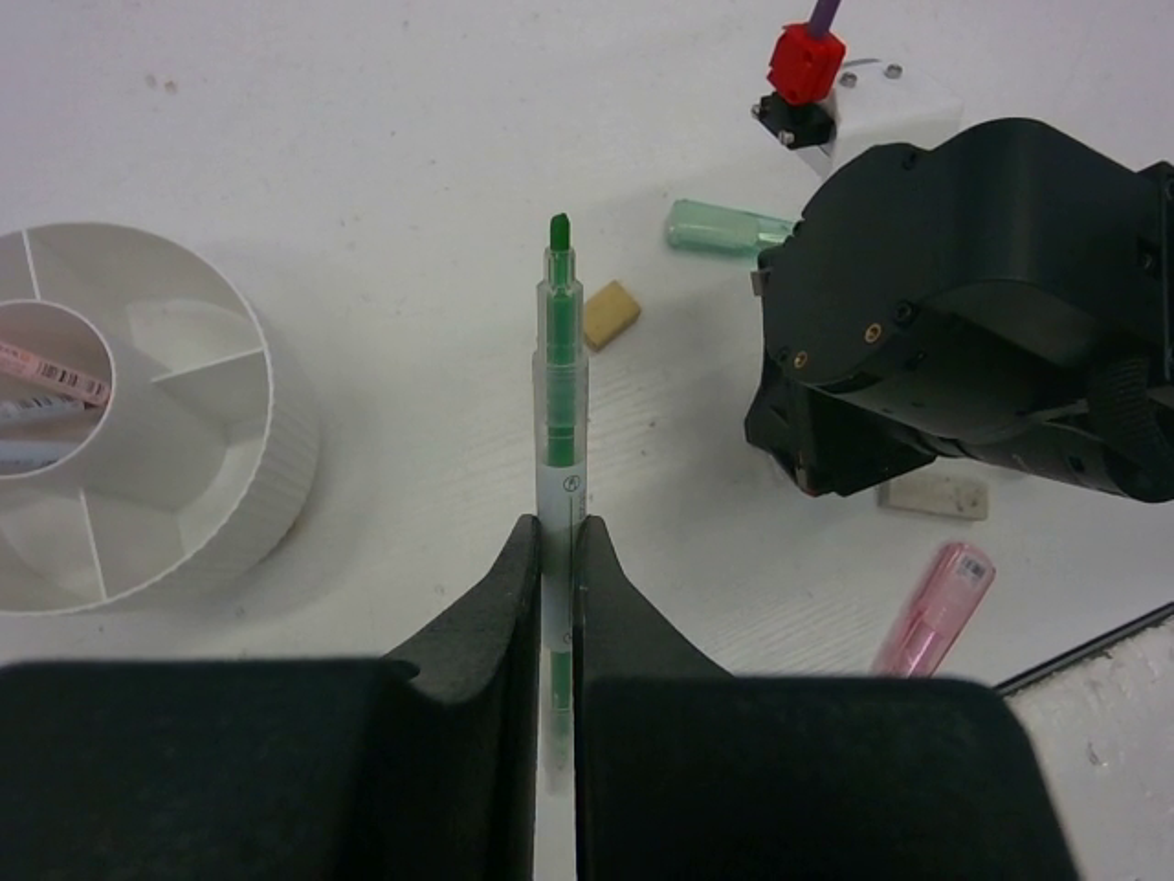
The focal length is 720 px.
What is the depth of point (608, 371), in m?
0.377
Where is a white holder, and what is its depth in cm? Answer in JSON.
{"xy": [189, 478], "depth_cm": 29.9}
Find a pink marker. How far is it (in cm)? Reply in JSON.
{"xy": [960, 577], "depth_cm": 36.0}
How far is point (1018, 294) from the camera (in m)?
0.127
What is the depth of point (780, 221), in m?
0.397
